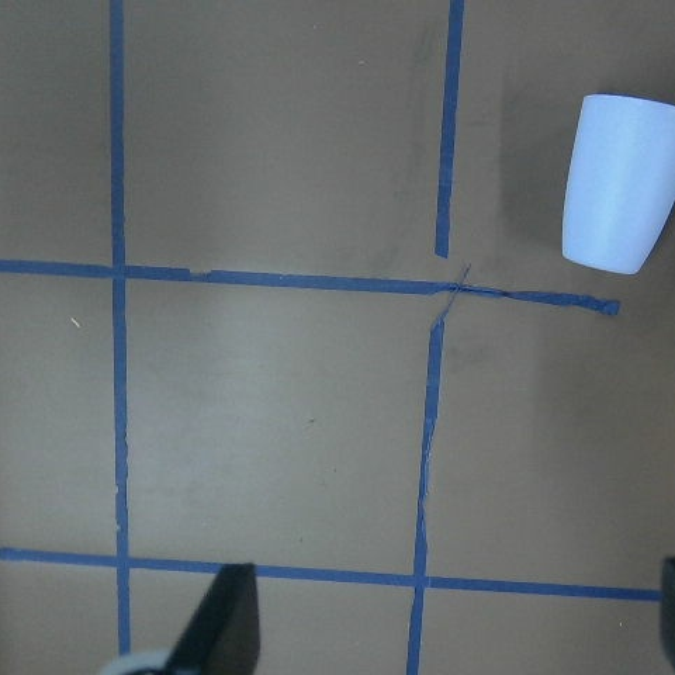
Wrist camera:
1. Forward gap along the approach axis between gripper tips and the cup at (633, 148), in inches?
10.4 inches
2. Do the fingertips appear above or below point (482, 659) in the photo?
Above
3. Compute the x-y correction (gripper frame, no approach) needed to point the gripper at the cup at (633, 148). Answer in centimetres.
Right by 12.7 centimetres and up by 15.0 centimetres
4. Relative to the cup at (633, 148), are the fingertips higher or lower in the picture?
Lower
